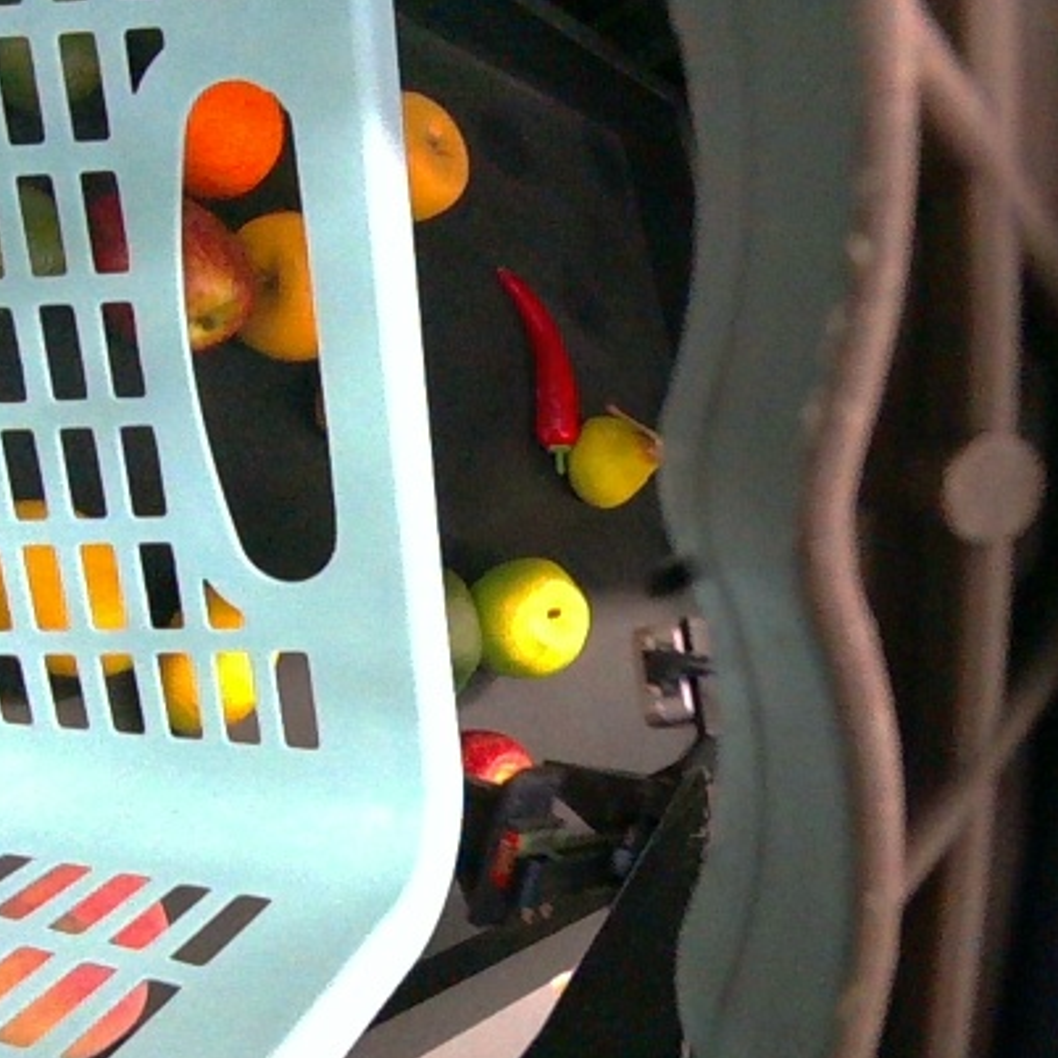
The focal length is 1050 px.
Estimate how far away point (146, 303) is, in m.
0.22
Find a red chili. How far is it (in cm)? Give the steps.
Pixel: (556, 385)
Opposite edges: (525, 282), (568, 456)
Size in the image = sqrt((568 - 525)^2 + (456 - 282)^2) = 179 px
True size ≈ 13.7 cm
Depth = focal length * true size / size in the image = 1050 * 13.7 / 179 = 80.4 cm
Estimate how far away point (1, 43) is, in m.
0.20
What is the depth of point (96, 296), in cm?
21.4
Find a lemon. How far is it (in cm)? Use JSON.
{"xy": [617, 456], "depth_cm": 78.8}
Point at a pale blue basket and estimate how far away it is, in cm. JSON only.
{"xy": [317, 846], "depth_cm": 22.8}
